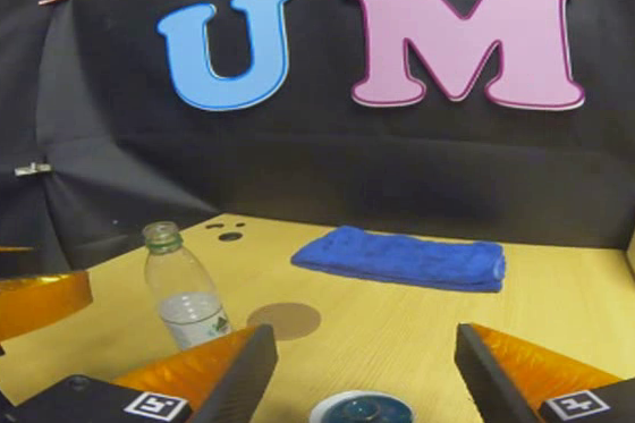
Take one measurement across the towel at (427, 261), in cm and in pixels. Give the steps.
True span ≈ 38.0 cm
Edges: (299, 248), (505, 270)
Apparent span = √((505 - 299)² + (270 - 248)²) = 207 px
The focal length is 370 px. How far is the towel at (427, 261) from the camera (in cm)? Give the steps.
Depth = focal length × true span / apparent span = 370 × 38.0 / 207 = 67.9 cm
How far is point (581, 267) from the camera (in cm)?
59.9
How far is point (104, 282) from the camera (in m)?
0.622
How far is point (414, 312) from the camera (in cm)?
52.3
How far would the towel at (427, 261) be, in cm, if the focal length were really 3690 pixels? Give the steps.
Depth = focal length × true span / apparent span = 3690 × 38.0 / 207 = 677.4 cm
